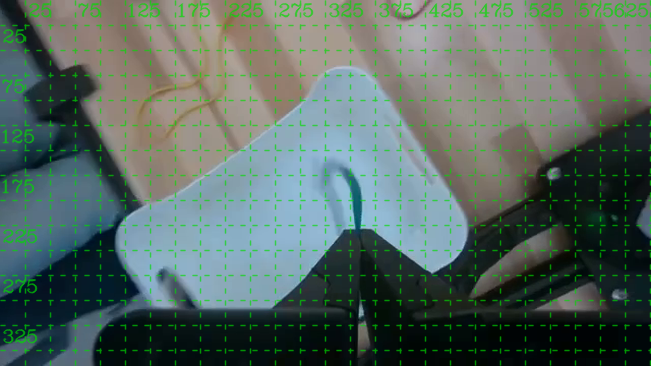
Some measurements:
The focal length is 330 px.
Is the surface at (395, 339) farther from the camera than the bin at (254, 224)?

nope

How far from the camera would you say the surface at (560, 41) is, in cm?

26.2 centimetres

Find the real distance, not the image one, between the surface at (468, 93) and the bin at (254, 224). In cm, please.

21.0 centimetres

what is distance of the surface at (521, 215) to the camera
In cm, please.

25.6 centimetres

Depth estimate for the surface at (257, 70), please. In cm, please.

27.9 centimetres

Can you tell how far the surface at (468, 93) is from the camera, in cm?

27.0 centimetres

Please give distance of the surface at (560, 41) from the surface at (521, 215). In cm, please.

14.2 centimetres

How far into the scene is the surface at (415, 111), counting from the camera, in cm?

27.4 centimetres

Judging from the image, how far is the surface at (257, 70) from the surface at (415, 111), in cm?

13.7 centimetres

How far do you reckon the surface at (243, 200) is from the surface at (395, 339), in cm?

23.8 centimetres

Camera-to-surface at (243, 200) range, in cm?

28.8 centimetres

